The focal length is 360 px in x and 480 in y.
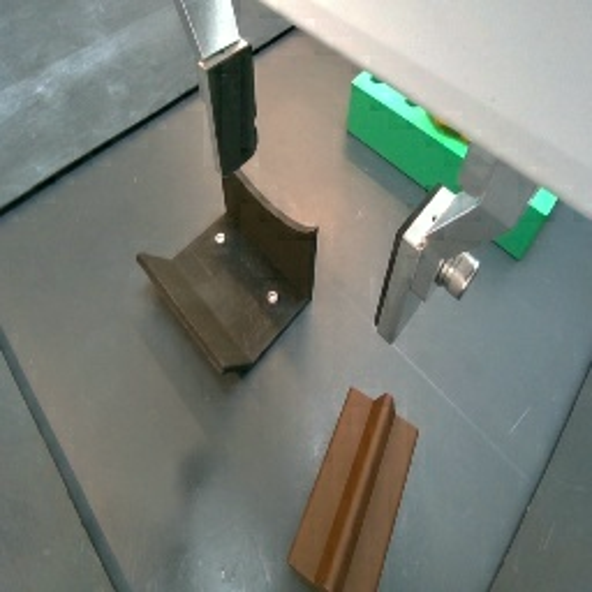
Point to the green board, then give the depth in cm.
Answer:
(405, 128), 39.4 cm

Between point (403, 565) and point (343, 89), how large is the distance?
43.4 cm

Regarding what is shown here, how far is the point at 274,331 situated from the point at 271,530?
0.121 meters

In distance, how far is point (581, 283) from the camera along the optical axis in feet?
1.171

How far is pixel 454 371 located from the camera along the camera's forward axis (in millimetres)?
314

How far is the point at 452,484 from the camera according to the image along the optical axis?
0.894 feet

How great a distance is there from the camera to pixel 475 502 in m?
0.267

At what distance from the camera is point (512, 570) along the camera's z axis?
0.237m

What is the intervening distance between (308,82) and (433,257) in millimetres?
453

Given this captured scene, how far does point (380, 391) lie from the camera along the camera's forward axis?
1.000 feet

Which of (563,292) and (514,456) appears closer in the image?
(514,456)

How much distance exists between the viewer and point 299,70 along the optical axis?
51.6cm

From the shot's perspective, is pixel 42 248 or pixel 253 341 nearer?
pixel 253 341

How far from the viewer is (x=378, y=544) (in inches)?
8.78

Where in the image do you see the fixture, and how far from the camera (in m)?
(232,290), 0.339 m

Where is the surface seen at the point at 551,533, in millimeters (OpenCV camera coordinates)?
(175, 119, 239)

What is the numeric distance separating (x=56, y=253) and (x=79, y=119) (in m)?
0.131

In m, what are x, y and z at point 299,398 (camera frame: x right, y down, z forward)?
(0.008, 0.065, 0.301)

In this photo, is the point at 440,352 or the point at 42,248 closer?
the point at 440,352
